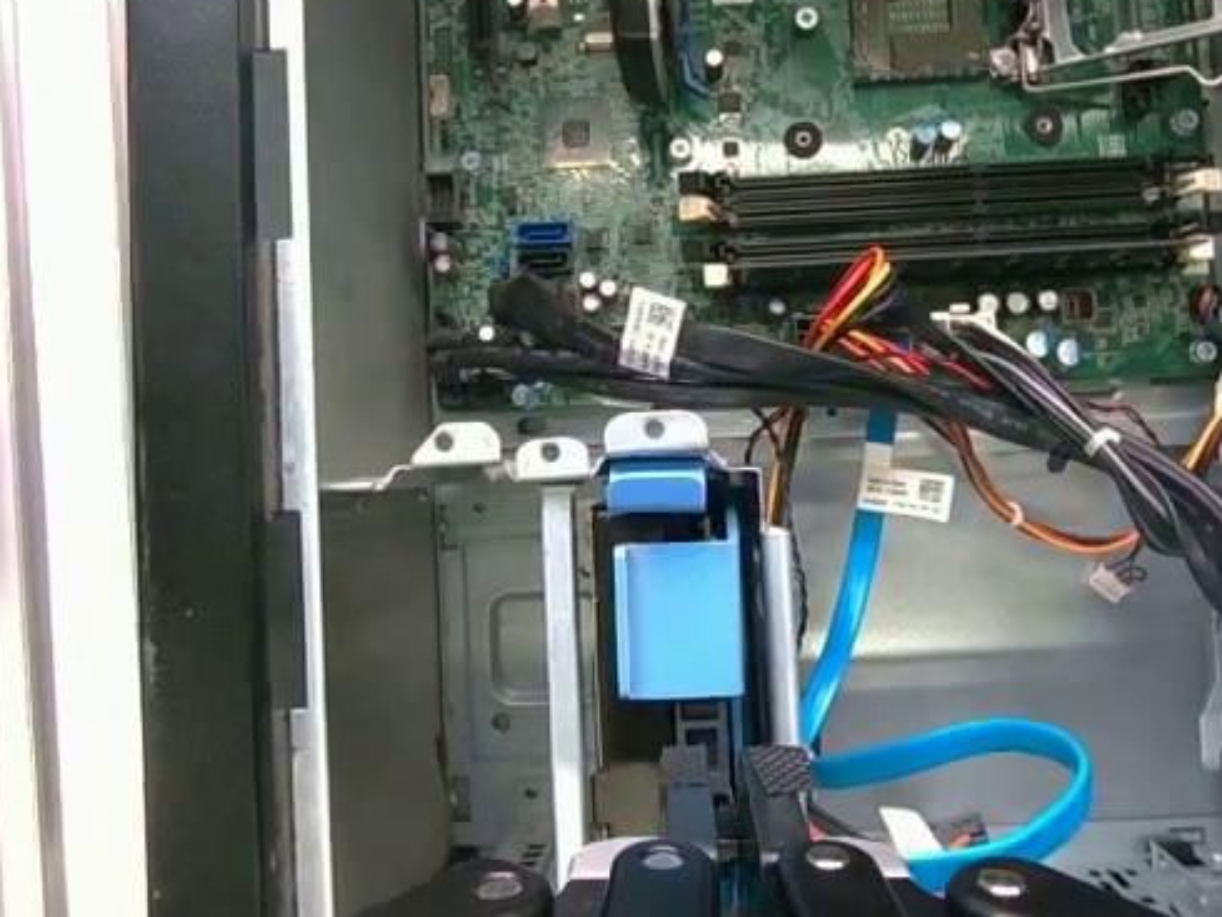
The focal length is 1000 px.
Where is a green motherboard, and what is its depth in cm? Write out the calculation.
Position in the image: (833, 8)
Endpoints: (426, 92), (1200, 92)
Span in pixels = 1200 - 426 = 774 px
True span ~ 24.2 cm
Distance = focal length * true span / span in pixels = 1000 * 24.2 / 774 = 31.3 cm
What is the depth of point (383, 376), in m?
0.263
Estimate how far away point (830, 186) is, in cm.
30.4
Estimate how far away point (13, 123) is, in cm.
34.1
